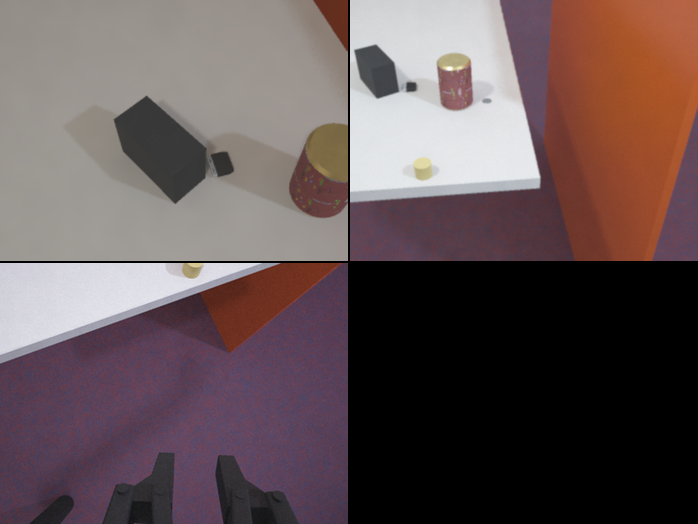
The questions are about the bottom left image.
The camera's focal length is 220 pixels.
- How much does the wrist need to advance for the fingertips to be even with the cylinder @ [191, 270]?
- Around 33.8 centimetres to go.
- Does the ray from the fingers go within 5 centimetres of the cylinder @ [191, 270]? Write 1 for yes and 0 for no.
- 0
